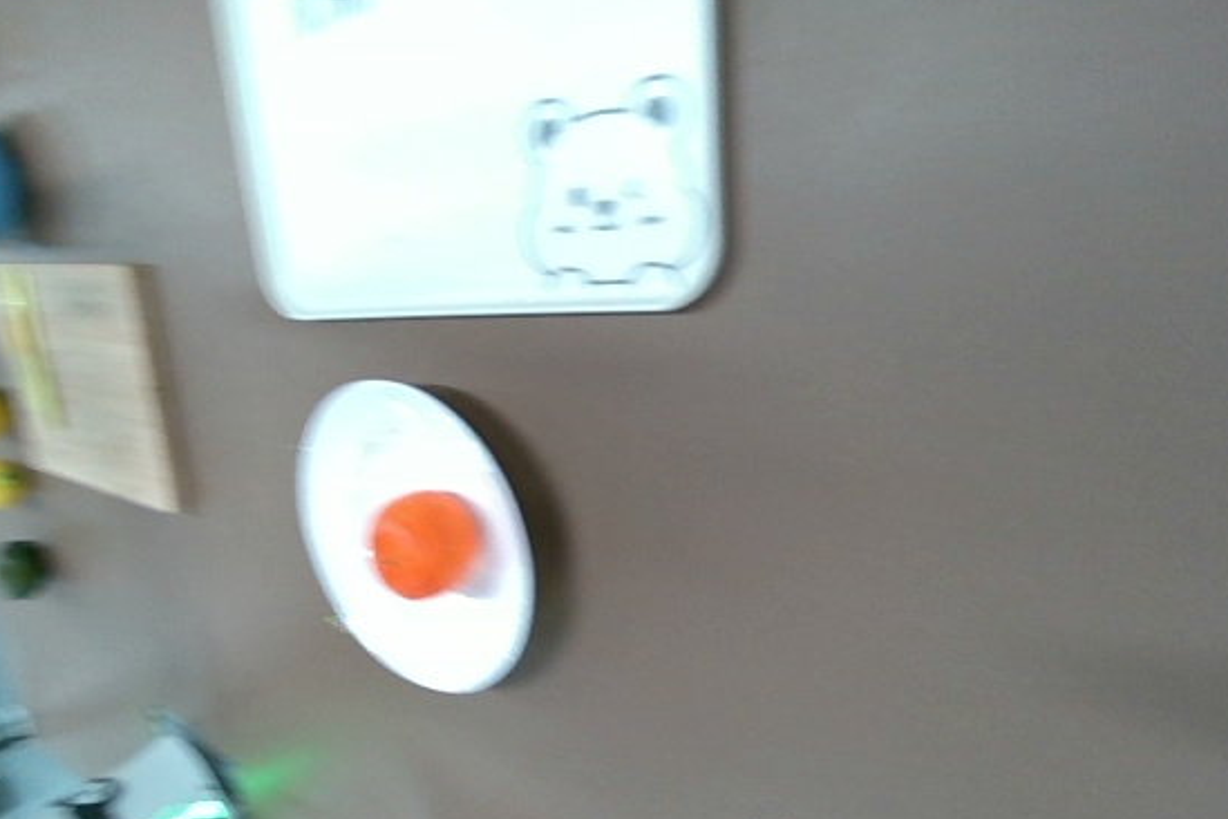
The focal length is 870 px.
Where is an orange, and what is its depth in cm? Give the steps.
Position in the image: (423, 531)
Edge pixels: (374, 563), (478, 522)
Apparent size = √((478 - 374)² + (563 - 522)²) = 112 px
Physical size ≈ 7.3 cm
Distance = focal length · physical size / apparent size = 870 · 7.3 / 112 = 56.7 cm
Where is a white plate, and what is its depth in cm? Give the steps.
Position in the image: (383, 441)
Edge pixels: (354, 383), (477, 691)
Apparent size = √((477 - 354)² + (691 - 383)²) = 332 px
Physical size ≈ 22.5 cm
Distance = focal length · physical size / apparent size = 870 · 22.5 / 332 = 59.0 cm
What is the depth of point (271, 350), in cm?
69.6
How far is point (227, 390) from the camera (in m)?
0.76
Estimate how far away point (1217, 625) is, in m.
0.34
